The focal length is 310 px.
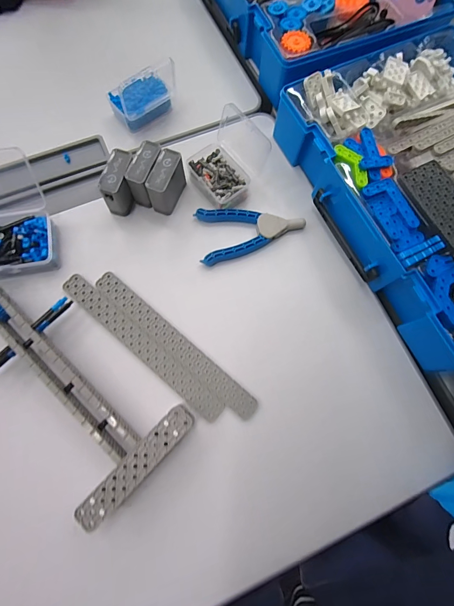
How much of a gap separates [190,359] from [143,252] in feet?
0.459

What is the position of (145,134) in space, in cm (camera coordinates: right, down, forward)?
(-11.1, -23.0, 42.7)

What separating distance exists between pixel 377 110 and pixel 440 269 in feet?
0.674

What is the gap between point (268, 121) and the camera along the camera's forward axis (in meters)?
0.431

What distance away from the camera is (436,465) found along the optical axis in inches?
12.61

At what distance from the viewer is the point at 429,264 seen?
316 mm

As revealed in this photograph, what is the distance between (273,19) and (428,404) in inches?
19.54

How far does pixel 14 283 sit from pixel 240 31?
449 mm

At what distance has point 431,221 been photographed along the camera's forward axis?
328 mm

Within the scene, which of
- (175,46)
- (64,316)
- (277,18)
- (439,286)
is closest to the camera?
(439,286)

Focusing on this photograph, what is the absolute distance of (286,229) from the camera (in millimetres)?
382

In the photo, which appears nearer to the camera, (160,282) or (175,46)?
(160,282)

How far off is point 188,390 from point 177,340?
55 mm

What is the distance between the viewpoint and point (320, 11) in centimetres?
40.6

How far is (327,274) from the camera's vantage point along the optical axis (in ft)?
1.233

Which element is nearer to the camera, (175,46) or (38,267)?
(38,267)

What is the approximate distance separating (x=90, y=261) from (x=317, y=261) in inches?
10.69

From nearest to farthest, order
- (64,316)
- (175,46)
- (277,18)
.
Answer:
(64,316) < (277,18) < (175,46)

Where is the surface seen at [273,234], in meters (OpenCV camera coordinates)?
(0.055, -0.082, 0.375)

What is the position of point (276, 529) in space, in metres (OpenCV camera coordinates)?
(0.048, 0.218, 0.303)

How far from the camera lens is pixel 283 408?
0.333 metres

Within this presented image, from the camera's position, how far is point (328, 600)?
0.730 feet
